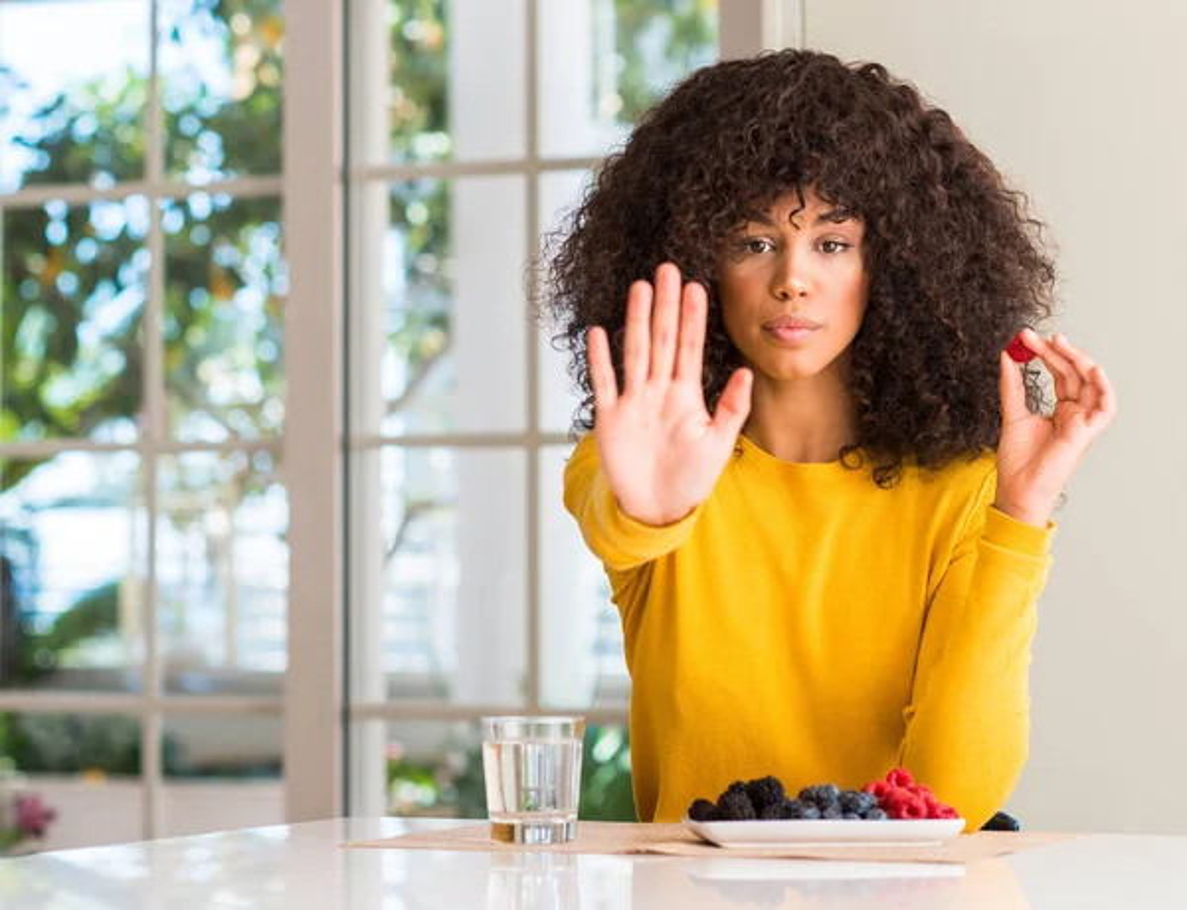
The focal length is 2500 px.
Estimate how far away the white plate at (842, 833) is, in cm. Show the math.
Edges: (698, 835), (963, 830)
True span ≈ 17.0 cm
Span in pixels = sqrt((963 - 698)^2 + (835 - 830)^2) = 265 px
Distance from the camera = focal length * true span / span in pixels = 2500 * 17.0 / 265 = 160.4 cm
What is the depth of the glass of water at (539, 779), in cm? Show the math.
Edges: (532, 715), (532, 844)
True span ≈ 8.4 cm
Span in pixels = 844 - 715 = 129 px
Distance from the camera = focal length * true span / span in pixels = 2500 * 8.4 / 129 = 162.8 cm
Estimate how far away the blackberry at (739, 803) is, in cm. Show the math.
Edges: (717, 801), (752, 801)
True span ≈ 2.3 cm
Span in pixels = 752 - 717 = 35 px
Distance from the camera = focal length * true span / span in pixels = 2500 * 2.3 / 35 = 164.3 cm
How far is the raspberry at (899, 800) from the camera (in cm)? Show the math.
Edges: (878, 802), (925, 802)
True span ≈ 3.1 cm
Span in pixels = 925 - 878 = 47 px
Distance from the camera = focal length * true span / span in pixels = 2500 * 3.1 / 47 = 164.9 cm
